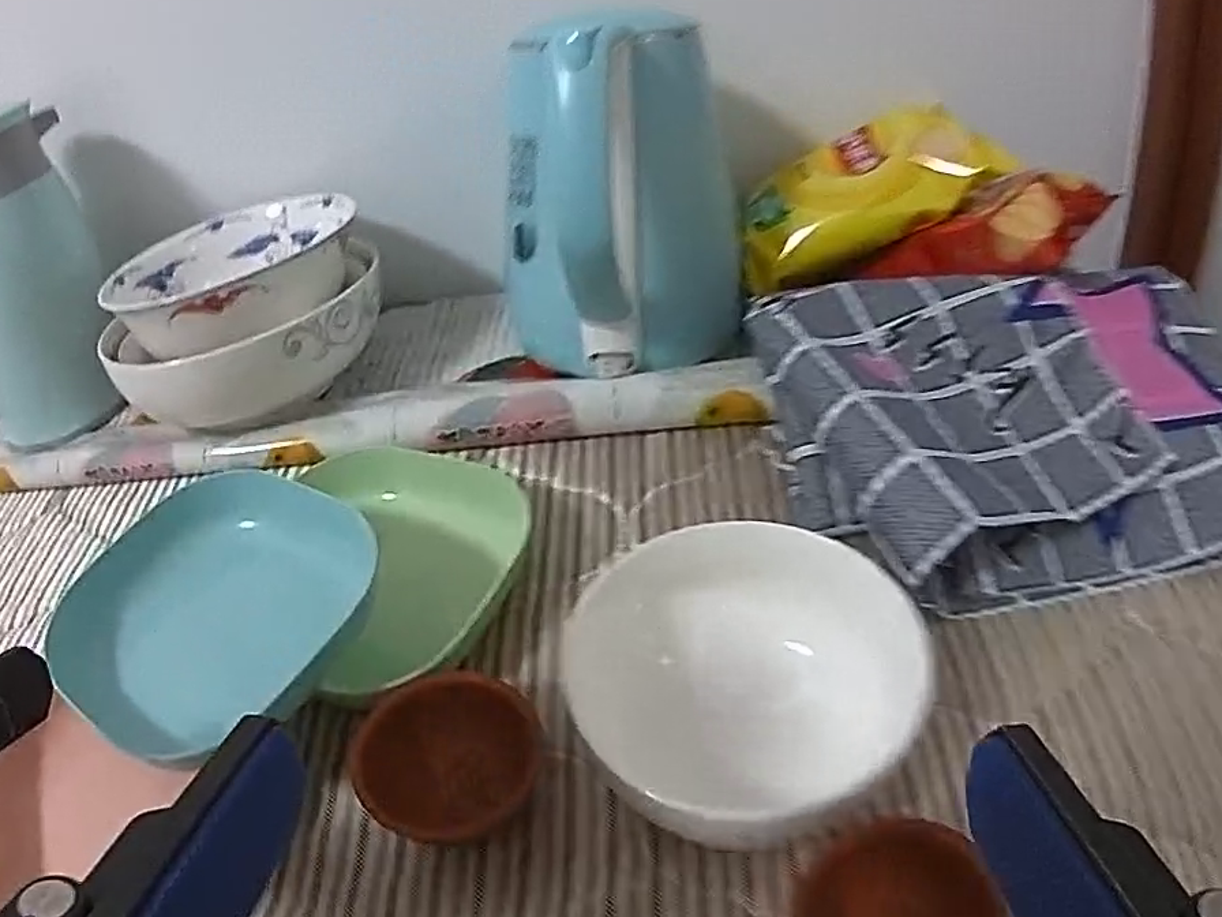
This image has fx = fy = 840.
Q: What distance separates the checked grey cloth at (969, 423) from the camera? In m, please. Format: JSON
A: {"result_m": 0.352}
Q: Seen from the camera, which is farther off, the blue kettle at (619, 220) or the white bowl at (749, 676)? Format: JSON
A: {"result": "blue kettle"}
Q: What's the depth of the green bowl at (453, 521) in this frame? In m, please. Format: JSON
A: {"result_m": 0.389}
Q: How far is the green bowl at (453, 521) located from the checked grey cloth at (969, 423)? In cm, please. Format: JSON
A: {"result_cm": 24.0}
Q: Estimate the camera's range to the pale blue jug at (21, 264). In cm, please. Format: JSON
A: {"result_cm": 41.4}
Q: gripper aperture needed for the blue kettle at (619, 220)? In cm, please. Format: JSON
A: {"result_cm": 11.9}
